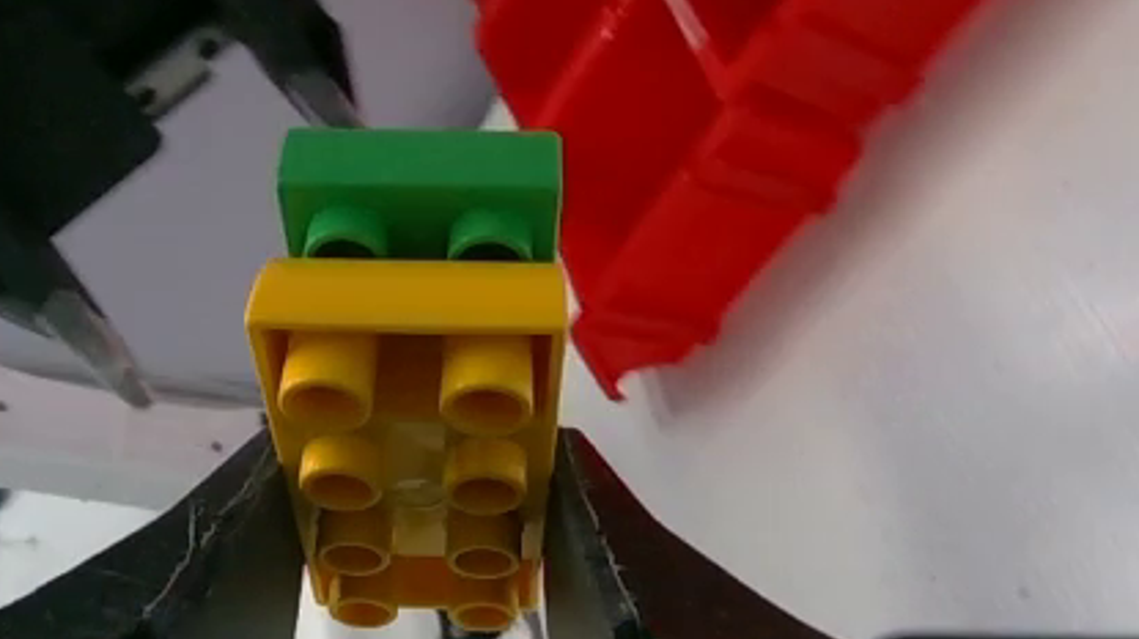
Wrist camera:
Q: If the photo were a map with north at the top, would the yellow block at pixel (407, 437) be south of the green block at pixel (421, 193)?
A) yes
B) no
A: A
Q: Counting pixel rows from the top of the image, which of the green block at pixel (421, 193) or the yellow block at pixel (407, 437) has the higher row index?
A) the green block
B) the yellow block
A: B
